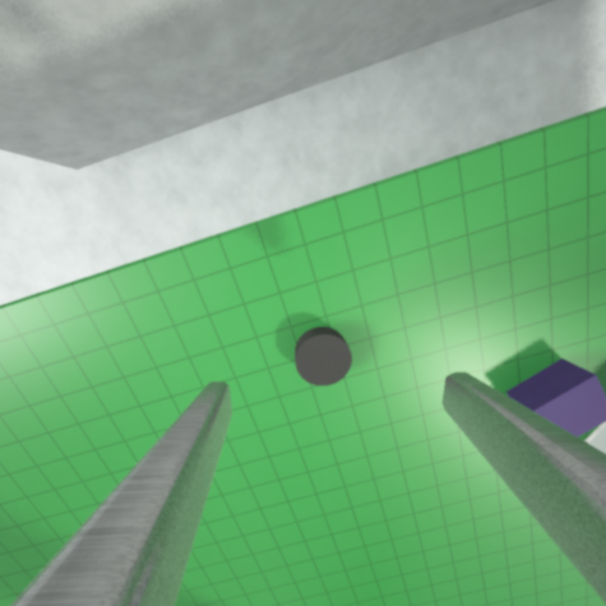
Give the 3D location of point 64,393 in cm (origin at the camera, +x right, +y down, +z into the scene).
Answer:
(-14.1, 5.3, 16.0)

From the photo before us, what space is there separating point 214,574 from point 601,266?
0.33 m

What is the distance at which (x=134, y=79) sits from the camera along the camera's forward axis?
452mm

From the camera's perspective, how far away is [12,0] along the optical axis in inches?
11.00

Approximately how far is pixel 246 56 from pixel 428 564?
711 millimetres

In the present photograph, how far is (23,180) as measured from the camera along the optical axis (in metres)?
0.70

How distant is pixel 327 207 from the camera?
0.463 ft

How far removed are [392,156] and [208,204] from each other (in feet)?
1.61

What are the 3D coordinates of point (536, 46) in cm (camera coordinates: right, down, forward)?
(54.5, -60.2, 69.6)

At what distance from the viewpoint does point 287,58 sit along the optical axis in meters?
0.54

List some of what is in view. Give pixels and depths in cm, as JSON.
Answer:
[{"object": "block", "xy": [565, 397], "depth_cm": 15.6}, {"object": "cap", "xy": [322, 356], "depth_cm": 14.9}]

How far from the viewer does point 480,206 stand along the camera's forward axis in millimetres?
145

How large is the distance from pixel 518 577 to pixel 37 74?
762mm

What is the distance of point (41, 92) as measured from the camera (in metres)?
0.41

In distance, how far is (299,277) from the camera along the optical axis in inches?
5.89
